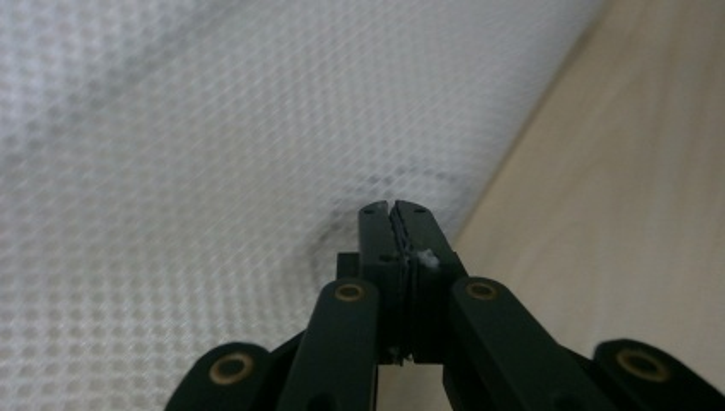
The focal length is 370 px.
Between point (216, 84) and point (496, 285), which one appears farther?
point (216, 84)

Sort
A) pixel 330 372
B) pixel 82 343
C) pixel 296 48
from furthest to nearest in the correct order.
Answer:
pixel 296 48 → pixel 82 343 → pixel 330 372

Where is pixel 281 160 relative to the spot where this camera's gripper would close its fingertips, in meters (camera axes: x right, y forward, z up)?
(-0.039, 0.022, 0.024)

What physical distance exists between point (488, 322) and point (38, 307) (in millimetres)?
132

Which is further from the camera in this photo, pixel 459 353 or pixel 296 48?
pixel 296 48

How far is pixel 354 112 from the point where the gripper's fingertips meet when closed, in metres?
0.053

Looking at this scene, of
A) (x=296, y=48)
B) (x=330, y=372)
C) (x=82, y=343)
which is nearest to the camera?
(x=330, y=372)

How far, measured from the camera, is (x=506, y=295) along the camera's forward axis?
67 mm

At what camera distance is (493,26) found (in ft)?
0.506

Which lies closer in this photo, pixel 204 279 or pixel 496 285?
pixel 496 285

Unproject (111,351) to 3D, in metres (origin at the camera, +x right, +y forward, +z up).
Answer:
(-0.078, 0.114, -0.045)

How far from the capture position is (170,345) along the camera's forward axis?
0.386 feet

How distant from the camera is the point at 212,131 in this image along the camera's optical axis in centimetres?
13.1

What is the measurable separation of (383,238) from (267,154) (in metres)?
0.067

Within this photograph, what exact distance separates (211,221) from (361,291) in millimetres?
79

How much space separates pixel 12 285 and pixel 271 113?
3.81 inches

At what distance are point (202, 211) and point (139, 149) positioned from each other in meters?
0.029

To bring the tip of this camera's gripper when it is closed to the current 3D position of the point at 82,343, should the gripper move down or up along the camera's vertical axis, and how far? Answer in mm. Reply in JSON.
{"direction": "down", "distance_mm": 35}

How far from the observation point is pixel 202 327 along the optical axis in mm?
120

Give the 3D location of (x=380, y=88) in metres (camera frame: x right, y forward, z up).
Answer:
(0.007, 0.145, 0.046)

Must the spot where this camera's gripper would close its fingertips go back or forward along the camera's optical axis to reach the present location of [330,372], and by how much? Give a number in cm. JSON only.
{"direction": "back", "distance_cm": 6.3}

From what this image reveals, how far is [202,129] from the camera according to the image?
13.0 centimetres

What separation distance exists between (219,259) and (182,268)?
0.012 m

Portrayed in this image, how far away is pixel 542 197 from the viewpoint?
132mm

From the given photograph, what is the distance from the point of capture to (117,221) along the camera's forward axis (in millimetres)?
121

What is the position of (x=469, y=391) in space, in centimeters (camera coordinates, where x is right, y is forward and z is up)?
(2.0, 6.8, -3.4)

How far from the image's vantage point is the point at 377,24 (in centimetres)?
14.9
